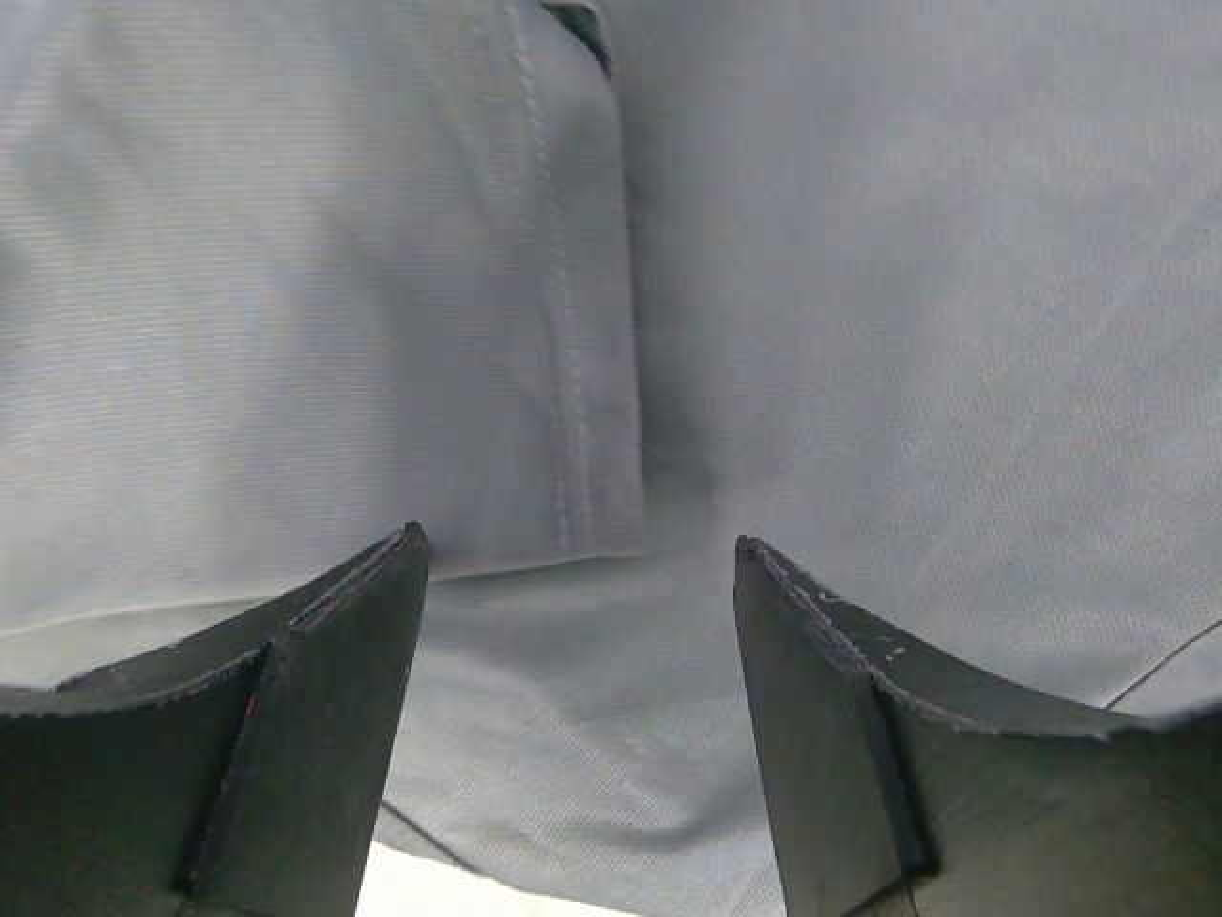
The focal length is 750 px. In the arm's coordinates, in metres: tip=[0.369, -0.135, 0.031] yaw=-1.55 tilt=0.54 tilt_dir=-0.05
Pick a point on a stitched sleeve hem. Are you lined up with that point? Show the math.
Stitched sleeve hem: at (564, 342)
Where the gripper would land: (579, 513)
Offset right in the picture: about -0.002 m
Offset up in the picture: about 0.039 m
Picture right, in the arm's axes = (cos(yaw), sin(yaw)) = (cos(-1.55), sin(-1.55)) = (0.021, -1.000)
Picture up, in the arm's axes = (-sin(yaw), cos(yaw)) = (1.000, 0.021)
Move = offset right * picture right + offset up * picture up = -0.002 * (0.021, -1.000) + 0.039 * (1.000, 0.021) = (0.039, 0.003) m
Goal = tip + move = (0.369, -0.135) + (0.039, 0.003) = (0.408, -0.132) m
Length of the move = sqrt(0.039^2 + 0.003^2) = 0.039 m
Lined up (within 0.02 m)? 0.039 >= 0.02, so no
